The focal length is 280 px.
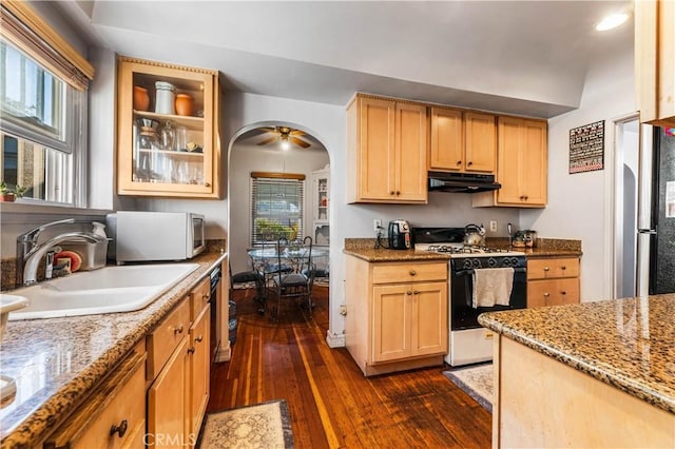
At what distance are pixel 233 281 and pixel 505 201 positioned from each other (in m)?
3.38

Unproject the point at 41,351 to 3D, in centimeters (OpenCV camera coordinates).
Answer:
(-63, 27, 60)

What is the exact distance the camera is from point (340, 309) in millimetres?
2641

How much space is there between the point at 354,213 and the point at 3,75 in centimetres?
223

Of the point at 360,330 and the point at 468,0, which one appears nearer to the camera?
the point at 468,0

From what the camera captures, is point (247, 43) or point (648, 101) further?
point (247, 43)

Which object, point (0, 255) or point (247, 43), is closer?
point (0, 255)

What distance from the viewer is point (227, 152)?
2387 mm

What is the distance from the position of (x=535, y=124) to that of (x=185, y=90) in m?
3.23

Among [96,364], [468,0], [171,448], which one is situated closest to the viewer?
[96,364]

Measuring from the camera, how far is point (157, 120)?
2.02 m

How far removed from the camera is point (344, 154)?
2633 mm

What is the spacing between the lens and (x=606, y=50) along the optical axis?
211 centimetres

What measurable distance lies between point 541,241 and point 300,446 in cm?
295

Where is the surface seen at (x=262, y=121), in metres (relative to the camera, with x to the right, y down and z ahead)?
(-0.66, -0.89, 2.46)

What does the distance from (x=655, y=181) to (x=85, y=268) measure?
3903mm

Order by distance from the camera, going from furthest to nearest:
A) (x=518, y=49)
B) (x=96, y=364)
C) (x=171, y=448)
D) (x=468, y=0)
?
(x=518, y=49) → (x=468, y=0) → (x=171, y=448) → (x=96, y=364)

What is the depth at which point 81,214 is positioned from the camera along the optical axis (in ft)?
5.31

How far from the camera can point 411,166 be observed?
8.20 feet

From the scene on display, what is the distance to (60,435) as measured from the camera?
1.51ft

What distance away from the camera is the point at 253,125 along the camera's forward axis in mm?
2463

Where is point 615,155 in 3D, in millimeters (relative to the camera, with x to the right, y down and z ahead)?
(2316, -576, 2355)

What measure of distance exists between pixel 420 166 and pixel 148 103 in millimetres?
2160
